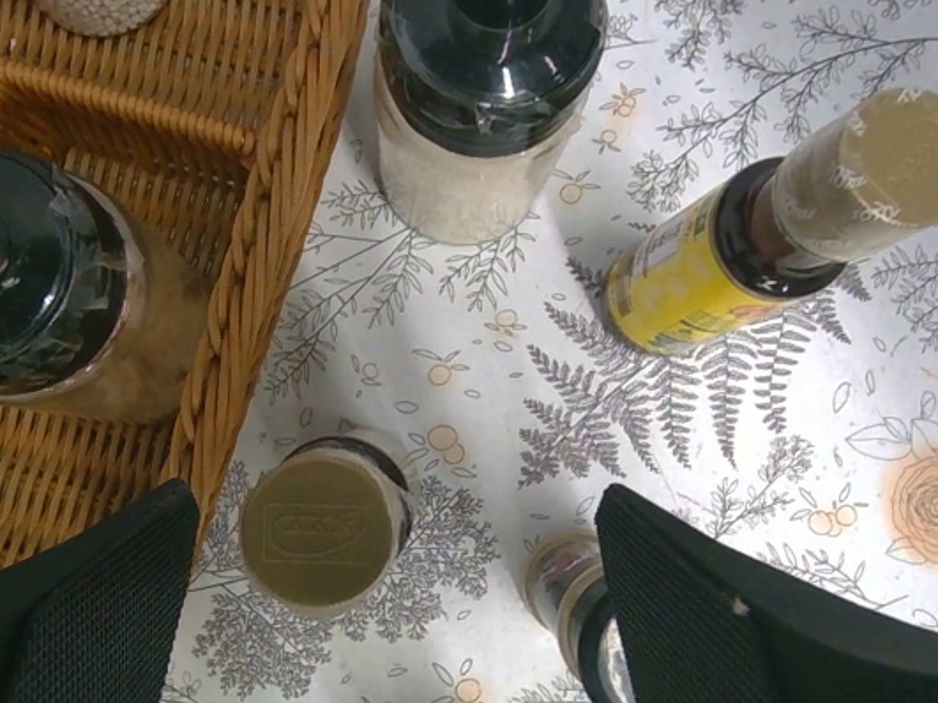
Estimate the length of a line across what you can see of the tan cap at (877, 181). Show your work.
Physical span ≈ 2.6 cm
Edges: (845, 115), (905, 237)
Span in the image = sqrt((905 - 845)^2 + (237 - 115)^2) = 136 px
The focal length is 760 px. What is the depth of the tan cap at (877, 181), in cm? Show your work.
Distance from the camera = focal length * physical span / span in the image = 760 * 2.6 / 136 = 14.5 cm
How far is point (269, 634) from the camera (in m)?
0.29
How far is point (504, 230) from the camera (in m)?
0.28
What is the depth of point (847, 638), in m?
0.08
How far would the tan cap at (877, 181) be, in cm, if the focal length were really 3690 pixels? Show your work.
Distance from the camera = focal length * physical span / span in the image = 3690 * 2.6 / 136 = 70.5 cm
